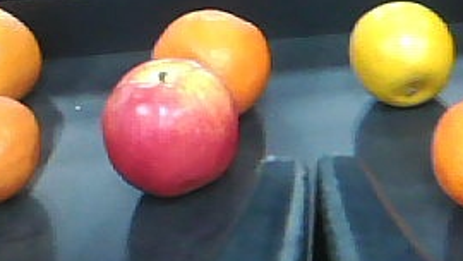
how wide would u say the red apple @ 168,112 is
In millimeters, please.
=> Around 92 mm across.
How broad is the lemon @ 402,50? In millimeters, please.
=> Somewhere near 85 mm.
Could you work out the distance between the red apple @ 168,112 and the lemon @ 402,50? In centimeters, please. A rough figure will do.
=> Approximately 19 cm.
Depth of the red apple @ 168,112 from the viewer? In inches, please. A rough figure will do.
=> 23 in, roughly.
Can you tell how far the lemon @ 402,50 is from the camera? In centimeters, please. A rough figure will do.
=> It's 66 cm away.
